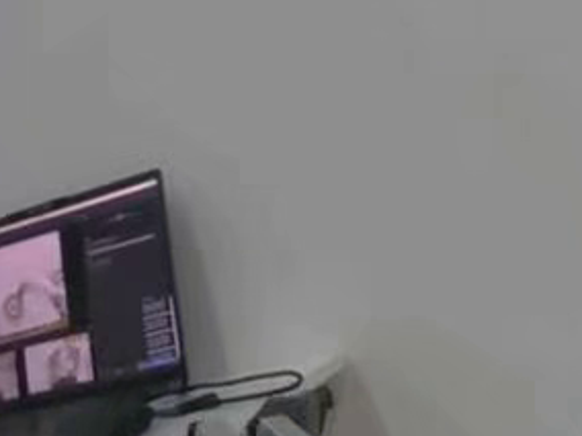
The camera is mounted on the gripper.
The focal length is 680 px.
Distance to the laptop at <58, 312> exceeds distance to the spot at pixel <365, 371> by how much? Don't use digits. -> Fourteen centimetres
